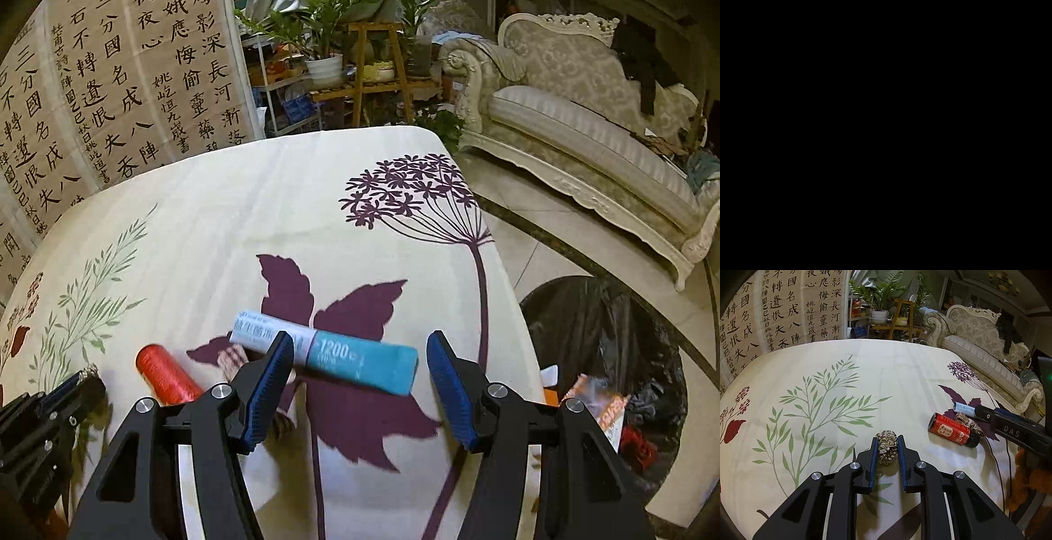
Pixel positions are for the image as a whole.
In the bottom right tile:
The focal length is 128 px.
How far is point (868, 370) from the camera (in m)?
0.220
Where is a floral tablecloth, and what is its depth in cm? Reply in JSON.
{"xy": [886, 374], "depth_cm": 21.9}
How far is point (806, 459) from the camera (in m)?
0.107
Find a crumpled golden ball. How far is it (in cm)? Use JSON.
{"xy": [887, 449], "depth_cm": 11.2}
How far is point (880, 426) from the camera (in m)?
0.148
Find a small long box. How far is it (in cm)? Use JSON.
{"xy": [965, 409], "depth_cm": 17.2}
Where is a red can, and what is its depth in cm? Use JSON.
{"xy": [952, 431], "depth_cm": 13.3}
